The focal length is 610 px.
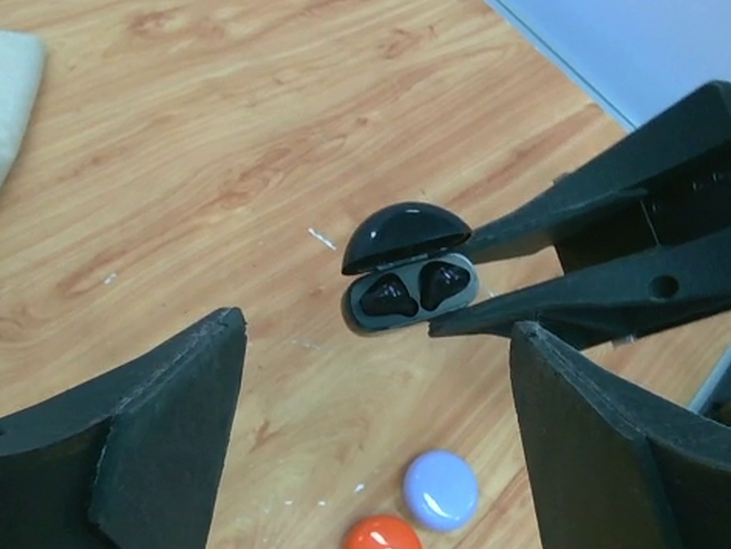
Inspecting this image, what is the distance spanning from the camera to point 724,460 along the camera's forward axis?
66mm

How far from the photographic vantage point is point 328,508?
383 mm

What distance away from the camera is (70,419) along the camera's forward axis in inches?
3.21

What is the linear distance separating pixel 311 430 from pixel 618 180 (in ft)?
0.880

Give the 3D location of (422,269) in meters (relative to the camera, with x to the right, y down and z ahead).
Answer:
(0.019, -0.002, 0.202)

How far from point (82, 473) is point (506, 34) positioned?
27.36 inches

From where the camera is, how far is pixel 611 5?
0.684 m

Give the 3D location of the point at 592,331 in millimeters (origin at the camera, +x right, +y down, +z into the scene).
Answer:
(87, 22, 230)

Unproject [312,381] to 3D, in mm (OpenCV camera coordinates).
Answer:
(-36, 73, 419)

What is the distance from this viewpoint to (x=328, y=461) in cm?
39.7

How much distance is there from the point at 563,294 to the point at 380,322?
0.212 ft

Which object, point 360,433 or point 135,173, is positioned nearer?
point 360,433

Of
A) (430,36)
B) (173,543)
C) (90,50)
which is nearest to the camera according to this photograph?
(173,543)

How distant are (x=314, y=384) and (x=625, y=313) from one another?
0.246 m

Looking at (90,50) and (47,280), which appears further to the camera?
(90,50)

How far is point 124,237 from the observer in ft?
1.413

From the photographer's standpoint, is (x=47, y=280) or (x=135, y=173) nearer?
(x=47, y=280)

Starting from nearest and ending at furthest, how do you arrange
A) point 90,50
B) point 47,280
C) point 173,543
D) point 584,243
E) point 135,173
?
point 173,543
point 584,243
point 47,280
point 135,173
point 90,50

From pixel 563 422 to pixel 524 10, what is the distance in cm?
77.4

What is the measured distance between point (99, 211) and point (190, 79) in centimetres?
15.1

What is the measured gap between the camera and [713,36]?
2.044 feet

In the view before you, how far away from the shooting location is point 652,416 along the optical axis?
8.6cm

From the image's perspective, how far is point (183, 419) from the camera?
10.8cm
